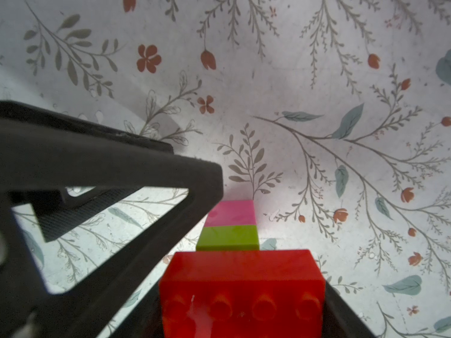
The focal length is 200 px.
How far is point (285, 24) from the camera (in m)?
0.130
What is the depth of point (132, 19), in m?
0.127
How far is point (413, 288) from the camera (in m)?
0.176
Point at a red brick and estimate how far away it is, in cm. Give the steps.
Pixel: (242, 309)
Edges: (162, 304), (323, 302)
Apparent size = √((323 - 162)² + (304 - 302)²) = 161 px
Real size ≈ 5.8 cm
Depth = focal length × real size / apparent size = 200 × 5.8 / 161 = 7.2 cm
